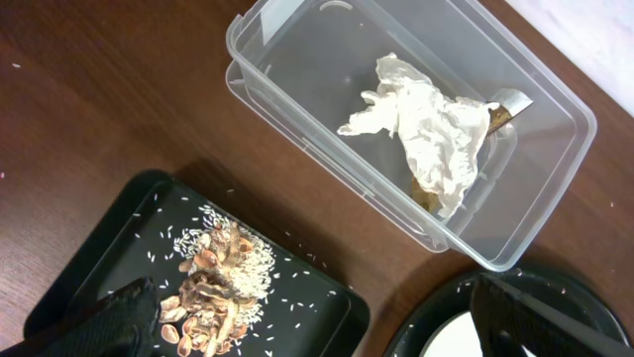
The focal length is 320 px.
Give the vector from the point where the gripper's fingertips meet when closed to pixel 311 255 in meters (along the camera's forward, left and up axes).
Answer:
(0.264, 0.006, -0.051)

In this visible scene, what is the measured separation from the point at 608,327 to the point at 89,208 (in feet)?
2.058

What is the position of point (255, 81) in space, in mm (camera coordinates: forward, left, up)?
(277, 54, 84)

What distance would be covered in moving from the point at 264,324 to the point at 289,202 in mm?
133

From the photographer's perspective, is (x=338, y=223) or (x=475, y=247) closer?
(x=475, y=247)

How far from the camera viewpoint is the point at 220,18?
0.356 meters

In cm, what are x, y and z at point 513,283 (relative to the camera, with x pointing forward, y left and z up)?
(39.7, -24.4, -13.0)

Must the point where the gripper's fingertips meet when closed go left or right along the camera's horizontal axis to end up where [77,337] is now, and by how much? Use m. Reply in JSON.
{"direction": "left", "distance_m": 0.048}

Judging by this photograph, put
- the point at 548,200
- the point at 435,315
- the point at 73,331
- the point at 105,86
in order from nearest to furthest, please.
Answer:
the point at 73,331 → the point at 548,200 → the point at 105,86 → the point at 435,315

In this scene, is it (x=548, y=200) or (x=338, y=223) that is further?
(x=338, y=223)

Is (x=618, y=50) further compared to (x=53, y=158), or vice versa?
(x=618, y=50)

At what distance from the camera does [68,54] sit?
0.327 m

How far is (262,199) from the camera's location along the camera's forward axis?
353 millimetres

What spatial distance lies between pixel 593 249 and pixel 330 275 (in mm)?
363

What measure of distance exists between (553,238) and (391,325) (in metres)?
0.245

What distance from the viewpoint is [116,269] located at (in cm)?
32.1

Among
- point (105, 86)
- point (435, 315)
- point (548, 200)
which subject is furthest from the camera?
point (435, 315)

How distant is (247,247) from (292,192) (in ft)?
0.250

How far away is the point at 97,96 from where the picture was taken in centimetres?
33.0

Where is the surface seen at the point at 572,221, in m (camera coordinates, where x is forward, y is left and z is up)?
(0.424, -0.339, -0.057)

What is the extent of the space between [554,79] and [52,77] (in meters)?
0.495

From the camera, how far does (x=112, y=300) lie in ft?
0.249

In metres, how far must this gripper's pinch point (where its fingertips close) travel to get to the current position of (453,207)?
0.251

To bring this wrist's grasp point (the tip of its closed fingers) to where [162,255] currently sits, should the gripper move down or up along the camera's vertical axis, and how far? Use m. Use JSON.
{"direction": "down", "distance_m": 0.045}

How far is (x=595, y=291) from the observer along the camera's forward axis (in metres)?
0.424

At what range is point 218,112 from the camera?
0.350 m

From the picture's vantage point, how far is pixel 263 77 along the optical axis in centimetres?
25.2
